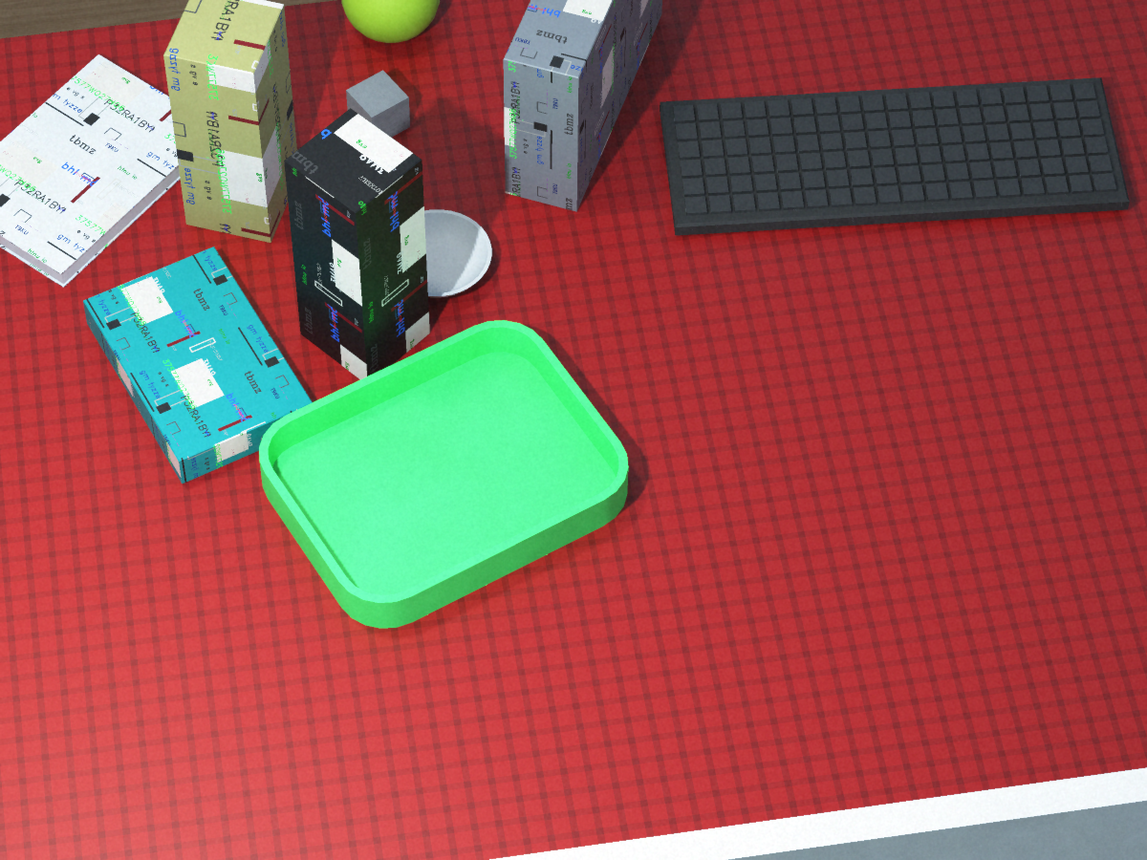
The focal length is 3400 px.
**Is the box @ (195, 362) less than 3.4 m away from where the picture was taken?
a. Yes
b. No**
a. Yes

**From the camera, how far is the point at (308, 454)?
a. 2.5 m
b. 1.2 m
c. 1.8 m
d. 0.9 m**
a. 2.5 m

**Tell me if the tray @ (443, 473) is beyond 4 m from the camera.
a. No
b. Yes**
a. No

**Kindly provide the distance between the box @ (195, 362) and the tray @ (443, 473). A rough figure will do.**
0.2 m

